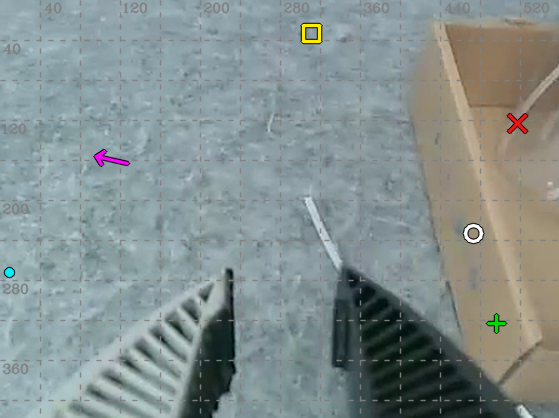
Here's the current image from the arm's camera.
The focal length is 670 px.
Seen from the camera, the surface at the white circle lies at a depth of 252 mm.
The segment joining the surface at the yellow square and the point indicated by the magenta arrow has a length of 139 mm.
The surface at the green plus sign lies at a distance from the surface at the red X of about 133 mm.
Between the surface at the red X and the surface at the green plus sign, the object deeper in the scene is the surface at the red X.
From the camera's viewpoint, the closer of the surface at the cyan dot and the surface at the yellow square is the surface at the cyan dot.
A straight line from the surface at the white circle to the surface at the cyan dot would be 179 mm long.
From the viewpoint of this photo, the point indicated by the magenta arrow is 308 mm away.
